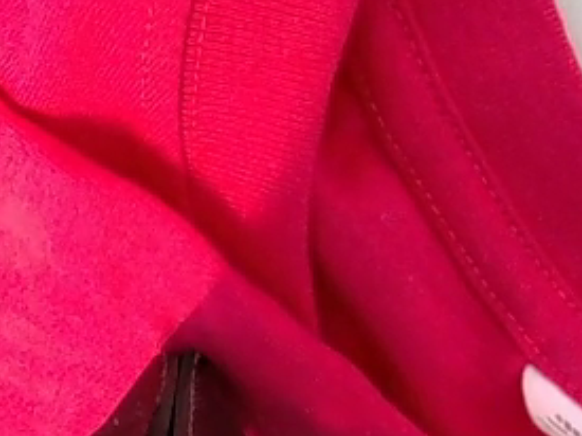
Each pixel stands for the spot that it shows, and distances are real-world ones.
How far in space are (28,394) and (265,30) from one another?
0.262 feet

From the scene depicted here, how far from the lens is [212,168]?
0.12 metres

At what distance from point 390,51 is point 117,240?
0.162 feet

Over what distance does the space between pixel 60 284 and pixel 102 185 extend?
0.02 m

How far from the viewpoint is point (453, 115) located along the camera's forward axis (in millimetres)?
120

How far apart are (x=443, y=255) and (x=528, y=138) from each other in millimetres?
21

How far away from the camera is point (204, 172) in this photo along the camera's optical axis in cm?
12.3

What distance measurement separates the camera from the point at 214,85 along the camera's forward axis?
0.386 ft

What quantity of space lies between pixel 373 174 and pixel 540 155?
0.02 m

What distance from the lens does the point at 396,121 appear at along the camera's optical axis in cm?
12.2

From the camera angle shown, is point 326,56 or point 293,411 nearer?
point 326,56

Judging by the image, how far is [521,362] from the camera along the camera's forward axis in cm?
13.3

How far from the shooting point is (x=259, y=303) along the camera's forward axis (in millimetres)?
129

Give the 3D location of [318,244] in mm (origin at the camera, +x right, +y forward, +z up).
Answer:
(4, 130, -4)

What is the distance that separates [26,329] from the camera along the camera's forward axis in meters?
0.14

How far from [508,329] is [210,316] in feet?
0.15

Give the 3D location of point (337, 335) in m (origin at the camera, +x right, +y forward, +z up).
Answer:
(0.007, 0.135, -0.019)

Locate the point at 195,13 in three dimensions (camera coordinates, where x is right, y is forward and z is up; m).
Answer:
(-0.013, 0.115, 0.028)

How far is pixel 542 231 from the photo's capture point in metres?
0.13
